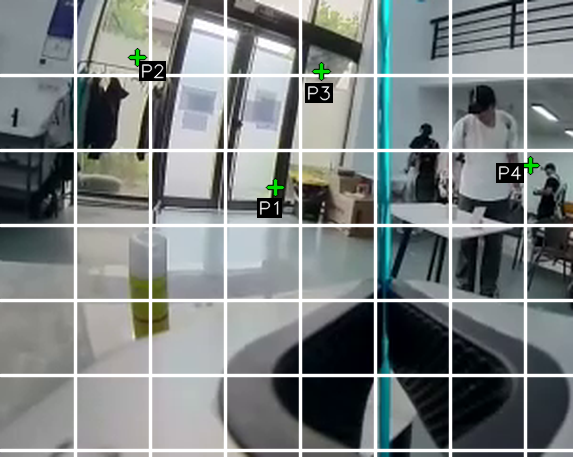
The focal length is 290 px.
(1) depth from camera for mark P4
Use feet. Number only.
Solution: 17.9
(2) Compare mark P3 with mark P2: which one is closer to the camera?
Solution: mark P2
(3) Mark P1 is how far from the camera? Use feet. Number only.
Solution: 13.1
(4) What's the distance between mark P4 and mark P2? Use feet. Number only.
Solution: 27.5
